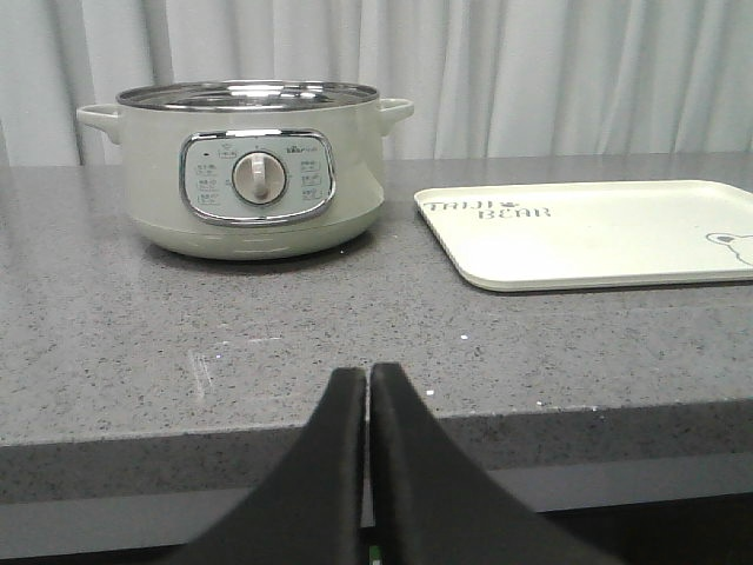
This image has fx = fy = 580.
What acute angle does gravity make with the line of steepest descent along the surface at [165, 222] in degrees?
2°
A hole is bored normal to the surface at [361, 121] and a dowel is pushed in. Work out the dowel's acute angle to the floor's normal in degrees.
85°
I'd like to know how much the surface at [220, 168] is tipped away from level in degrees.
84°
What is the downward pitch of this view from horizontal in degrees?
24°
